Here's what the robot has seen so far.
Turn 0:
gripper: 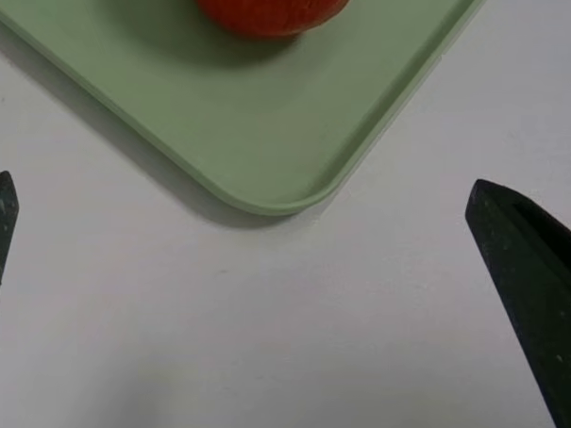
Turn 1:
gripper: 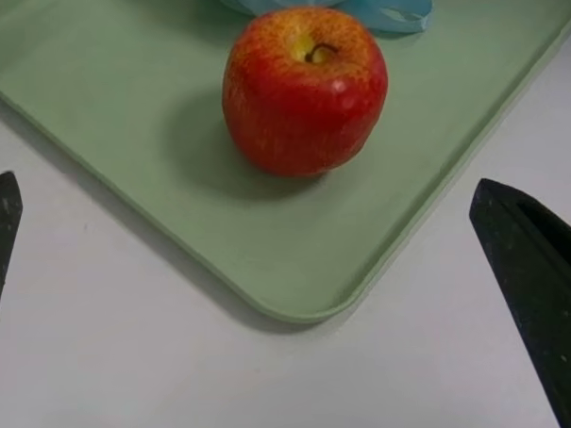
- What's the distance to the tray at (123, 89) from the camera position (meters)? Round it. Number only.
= 0.33
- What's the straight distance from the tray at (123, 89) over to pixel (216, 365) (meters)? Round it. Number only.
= 0.16
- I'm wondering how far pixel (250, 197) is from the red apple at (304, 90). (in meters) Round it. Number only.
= 0.07
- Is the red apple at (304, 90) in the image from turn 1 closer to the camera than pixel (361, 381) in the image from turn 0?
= no
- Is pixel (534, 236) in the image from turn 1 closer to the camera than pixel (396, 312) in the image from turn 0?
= yes
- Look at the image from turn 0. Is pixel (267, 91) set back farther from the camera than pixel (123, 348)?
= yes
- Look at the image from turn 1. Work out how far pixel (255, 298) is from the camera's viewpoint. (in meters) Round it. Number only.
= 0.28
